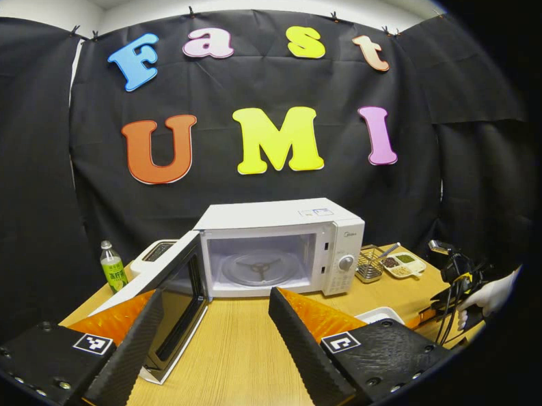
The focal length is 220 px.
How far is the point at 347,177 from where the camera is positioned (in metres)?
0.85

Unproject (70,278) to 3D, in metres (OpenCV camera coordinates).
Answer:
(-0.752, 0.361, 0.530)

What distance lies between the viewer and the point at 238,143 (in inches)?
30.70

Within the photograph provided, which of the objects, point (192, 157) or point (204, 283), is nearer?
point (204, 283)

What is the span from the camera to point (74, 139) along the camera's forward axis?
1.883 ft

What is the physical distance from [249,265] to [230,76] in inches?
31.54

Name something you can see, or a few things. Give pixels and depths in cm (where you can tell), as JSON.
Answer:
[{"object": "glass turntable", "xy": [258, 268]}, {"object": "divided dish", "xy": [404, 263]}, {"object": "white microwave", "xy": [281, 248], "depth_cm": 67.0}, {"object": "wire holder", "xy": [370, 265]}, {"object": "wooden counter", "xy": [236, 370]}, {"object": "green-labelled bottle", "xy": [112, 265], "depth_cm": 42.7}]

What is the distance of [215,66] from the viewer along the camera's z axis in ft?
2.33

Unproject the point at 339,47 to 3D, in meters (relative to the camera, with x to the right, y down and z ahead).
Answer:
(0.398, -0.833, 0.770)

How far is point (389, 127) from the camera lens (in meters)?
0.84

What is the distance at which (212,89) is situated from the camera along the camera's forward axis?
2.382 feet

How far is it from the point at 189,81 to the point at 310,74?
20.27 inches

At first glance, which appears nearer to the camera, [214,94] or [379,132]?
[214,94]

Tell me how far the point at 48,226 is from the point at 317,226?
34.38 inches

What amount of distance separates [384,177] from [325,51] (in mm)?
701

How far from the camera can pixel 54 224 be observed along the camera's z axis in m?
0.49

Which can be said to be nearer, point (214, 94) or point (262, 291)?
point (262, 291)

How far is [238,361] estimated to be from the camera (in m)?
0.31
